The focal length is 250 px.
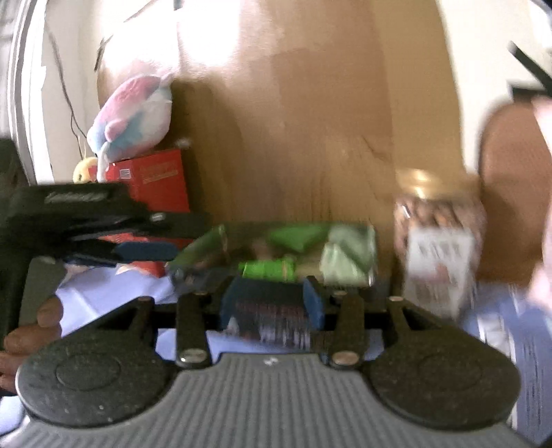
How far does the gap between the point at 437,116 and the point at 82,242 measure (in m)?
0.381

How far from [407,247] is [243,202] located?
0.871 feet

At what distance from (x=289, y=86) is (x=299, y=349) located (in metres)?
0.305

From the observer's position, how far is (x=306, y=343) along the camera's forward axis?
0.671 feet

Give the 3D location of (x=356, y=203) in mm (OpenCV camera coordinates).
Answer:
(117, -20, 319)

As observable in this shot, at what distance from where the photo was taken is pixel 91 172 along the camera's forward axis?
0.421 metres

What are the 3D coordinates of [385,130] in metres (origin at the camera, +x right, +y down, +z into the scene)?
(0.139, -0.103, 0.266)

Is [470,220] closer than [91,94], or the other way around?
[470,220]

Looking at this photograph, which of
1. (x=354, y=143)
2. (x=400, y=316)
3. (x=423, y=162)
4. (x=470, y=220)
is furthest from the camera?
(x=354, y=143)

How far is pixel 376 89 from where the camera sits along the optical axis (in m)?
0.250

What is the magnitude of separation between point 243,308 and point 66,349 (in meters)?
0.180

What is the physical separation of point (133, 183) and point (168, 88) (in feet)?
0.565

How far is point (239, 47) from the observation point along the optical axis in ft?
1.014

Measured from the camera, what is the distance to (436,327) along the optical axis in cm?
6.2

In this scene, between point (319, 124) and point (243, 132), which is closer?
point (319, 124)

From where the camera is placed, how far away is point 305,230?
305 millimetres

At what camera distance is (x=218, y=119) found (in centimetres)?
37.5

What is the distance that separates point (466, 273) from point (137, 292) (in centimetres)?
40.9

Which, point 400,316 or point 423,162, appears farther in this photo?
point 423,162

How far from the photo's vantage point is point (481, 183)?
0.213 m

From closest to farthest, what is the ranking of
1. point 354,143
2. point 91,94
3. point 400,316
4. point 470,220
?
point 400,316, point 470,220, point 354,143, point 91,94

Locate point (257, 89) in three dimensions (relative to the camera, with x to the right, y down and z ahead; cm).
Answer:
(-1.4, -17.9, 32.3)

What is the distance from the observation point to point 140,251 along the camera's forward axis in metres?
0.207
